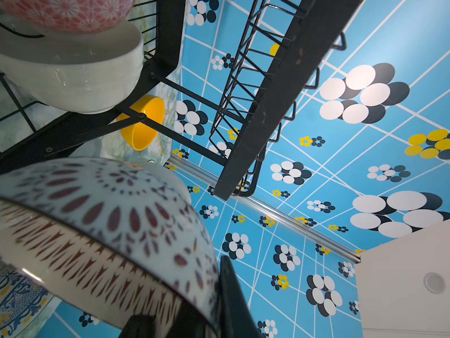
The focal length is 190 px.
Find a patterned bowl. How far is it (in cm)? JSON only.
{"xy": [81, 196], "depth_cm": 5.7}
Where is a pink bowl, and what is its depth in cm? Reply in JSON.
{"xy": [61, 15], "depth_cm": 11.4}
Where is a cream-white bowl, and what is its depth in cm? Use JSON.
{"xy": [80, 75], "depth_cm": 13.9}
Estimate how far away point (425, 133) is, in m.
0.459
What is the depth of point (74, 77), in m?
0.138
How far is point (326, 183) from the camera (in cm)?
66.9
